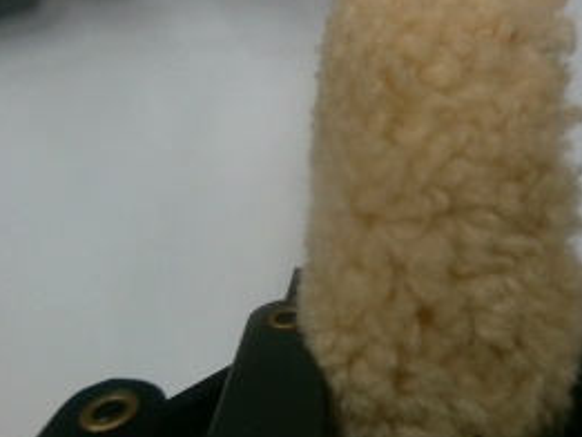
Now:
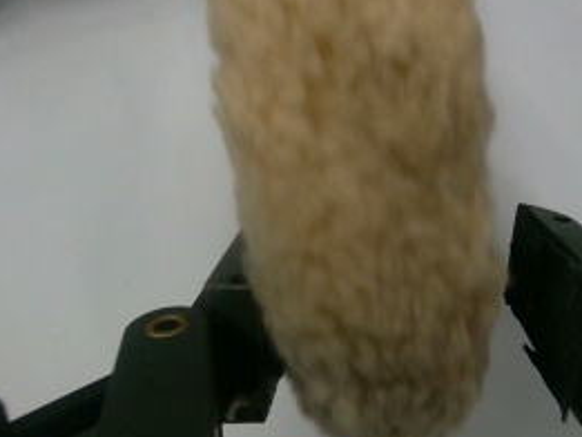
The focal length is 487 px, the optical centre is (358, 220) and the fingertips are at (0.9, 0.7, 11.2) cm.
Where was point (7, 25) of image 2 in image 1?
[55, 40]
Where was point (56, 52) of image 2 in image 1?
[103, 71]
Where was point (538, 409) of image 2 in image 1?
out of view
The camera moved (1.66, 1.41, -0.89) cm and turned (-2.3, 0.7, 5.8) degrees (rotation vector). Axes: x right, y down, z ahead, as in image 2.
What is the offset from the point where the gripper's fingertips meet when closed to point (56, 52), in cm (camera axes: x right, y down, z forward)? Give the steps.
In image 1: (103, 71)
Lens distortion: small
Without the rotation = (103, 71) rotated by (2.3, -0.7, -5.8) degrees = (77, 76)
Parallax in y = 76 - 52 = 24 px
Pixels from centre = 76 - 220 = -144 px
Depth = (focal length * move down - pixels from centre * move ahead) / parallax = (487 * 1.41 - (-144) * (-0.89)) / 24 = (686.67 - 128.16) / 24 = 558.51 / 24 = 23.3 cm
Right of the camera ≈ -14.6 cm
Down from the camera ≈ -8.1 cm
Offset = (right, down, depth) - fingertips = (-14.6, -8.1, 23.3) - (0.9, 0.7, 11.2) = (-15.5, -8.8, 12.1) cm
Would the fingertips close on that exact spot? no
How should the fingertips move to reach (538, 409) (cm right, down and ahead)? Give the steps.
In image 1: out of view, so can't triangulate
Estimated depth ≈ 15.7 cm
Right of the camera = (x - centre x) * depth / focal length = (538 - 358) * 15.7 / 487 = 5.8 cm
Down from the camera = (y - centre y) * depth / focal length = (409 - 220) * 15.7 / 487 = 6.1 cm
Offset = (right, down, depth) - fingertips = (5.8, 6.1, 15.7) - (0.9, 0.7, 11.2) = (4.9, 5.4, 4.5) cm
Would the fingertips close on that exact spot? no
